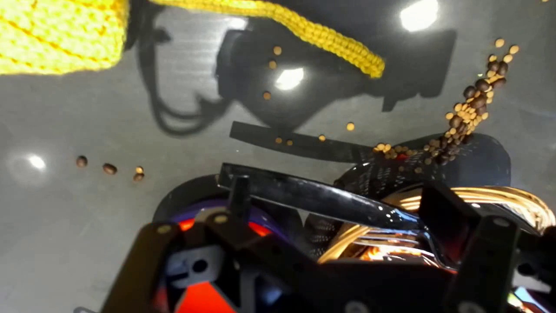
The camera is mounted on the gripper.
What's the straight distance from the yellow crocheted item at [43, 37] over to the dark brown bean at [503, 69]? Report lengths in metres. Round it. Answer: My estimate is 0.30 metres.
